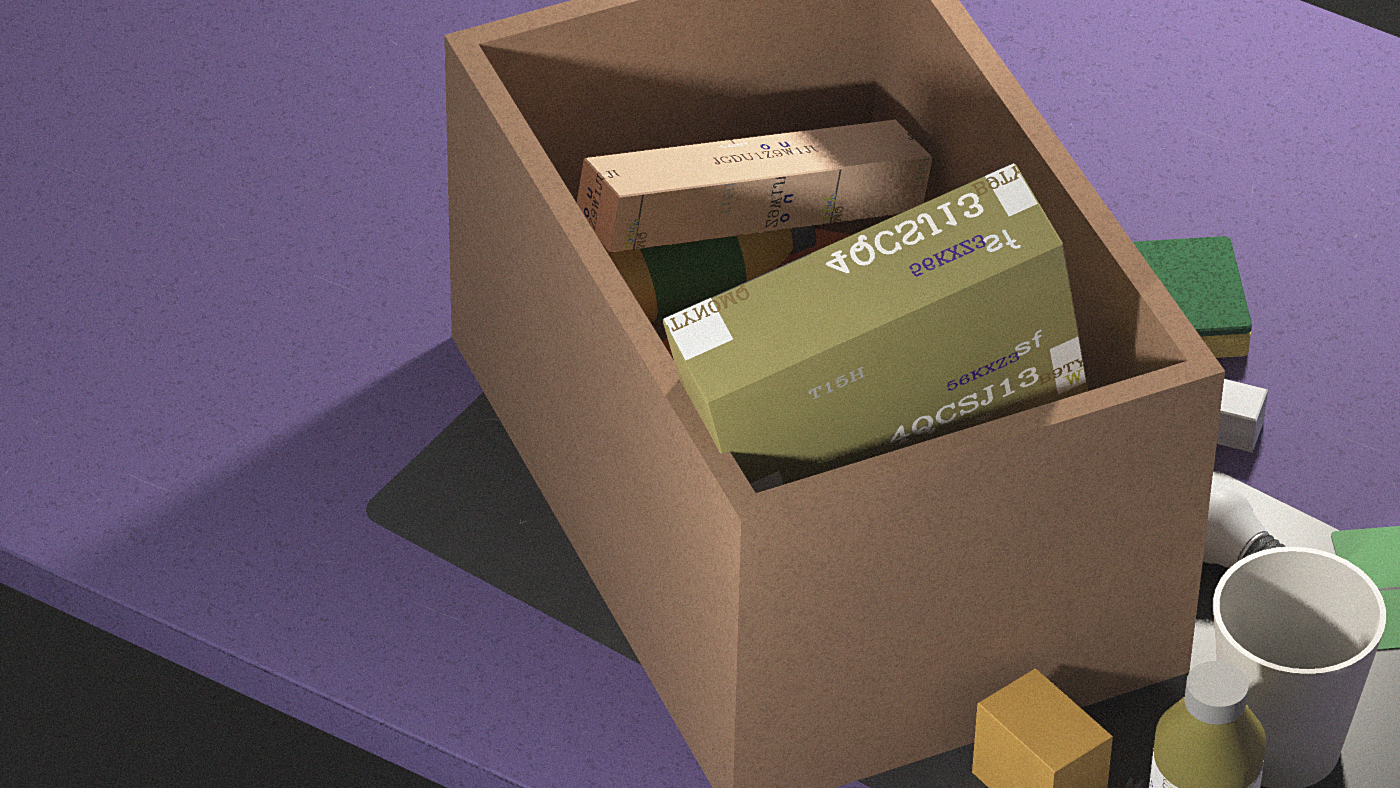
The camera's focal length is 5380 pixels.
Input: How far does the box at column 752, row 185 lie from the point of view of this shot (feet)? Format: JSON
Output: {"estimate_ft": 9.3}
Input: I want to know how far the spot at pixel column 1153, row 19 is from the camera. Answer in feet. Format: JSON
Output: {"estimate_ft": 10.4}
Input: I want to know how far the bottle at column 1209, row 734 is from the camera. Answer in feet. Format: JSON
Output: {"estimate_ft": 8.6}
Input: Find out if the spot at pixel column 1322, row 227 is farther than 7 feet from the camera
Format: JSON
Output: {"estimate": true}
Input: Length of the straight line joining the box at column 752, row 185 and the spot at pixel column 1099, row 18 (feet)? Format: JSON
Output: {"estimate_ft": 1.4}
Input: If I'm looking through this camera, how far away is the block at column 1038, row 739 (feet)? Format: JSON
Output: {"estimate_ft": 8.8}
Input: Okay, the spot at pixel column 1099, row 18 versus the spot at pixel column 1189, row 546: which one's closer to the camera? Format: JSON
Output: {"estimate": "spot at pixel column 1189, row 546"}
